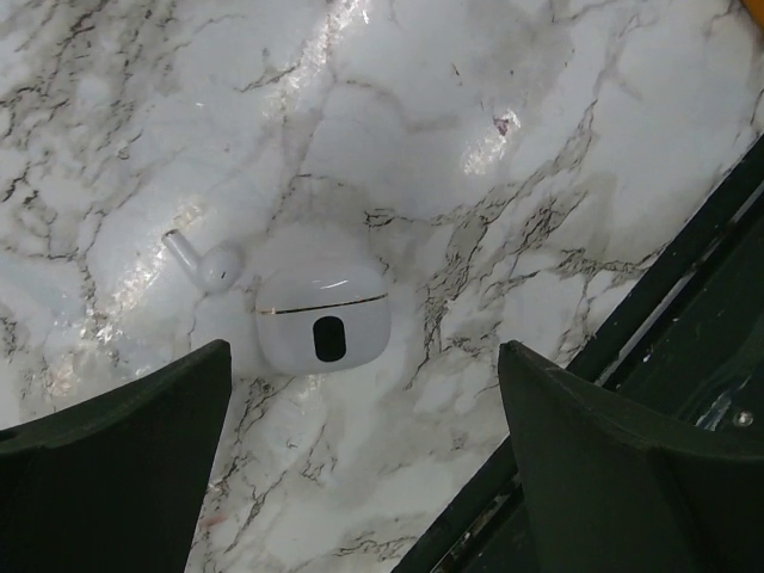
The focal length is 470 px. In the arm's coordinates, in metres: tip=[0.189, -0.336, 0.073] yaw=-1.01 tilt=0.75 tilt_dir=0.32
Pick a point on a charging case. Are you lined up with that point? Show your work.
Charging case: pixel (322, 310)
Going straight down, the gripper lands at: (349, 326)
Error right in the picture ~ -0.010 m
Error up in the picture ~ 0.006 m
Picture right, in the arm's axes = (cos(yaw), sin(yaw)) = (cos(-1.01), sin(-1.01)) = (0.532, -0.847)
Picture up, in the arm's axes = (-sin(yaw), cos(yaw)) = (0.847, 0.532)
Move = error right * picture right + error up * picture up = -0.010 * (0.532, -0.847) + 0.006 * (0.847, 0.532) = (0.000, 0.012) m
Target = tip + move = (0.189, -0.336) + (0.000, 0.012) = (0.189, -0.324) m
Length of the move = sqrt(0.000**2 + 0.012**2) = 0.012 m
Lined up (within 0.02 m)? 0.012 < 0.02, so yes
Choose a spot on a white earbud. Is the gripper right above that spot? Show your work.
White earbud: pixel (213, 271)
Going straight down, the gripper lands at: (349, 326)
Error right in the picture ~ -0.051 m
Error up in the picture ~ 0.022 m
Picture right, in the arm's axes = (cos(yaw), sin(yaw)) = (cos(-1.01), sin(-1.01)) = (0.532, -0.847)
Picture up, in the arm's axes = (-sin(yaw), cos(yaw)) = (0.847, 0.532)
Move = error right * picture right + error up * picture up = -0.051 * (0.532, -0.847) + 0.022 * (0.847, 0.532) = (-0.008, 0.055) m
Target = tip + move = (0.189, -0.336) + (-0.008, 0.055) = (0.181, -0.281) m
Length of the move = sqrt((-0.008)**2 + 0.055**2) = 0.056 m
Lined up (within 0.02 m)? 0.056 >= 0.02, so no
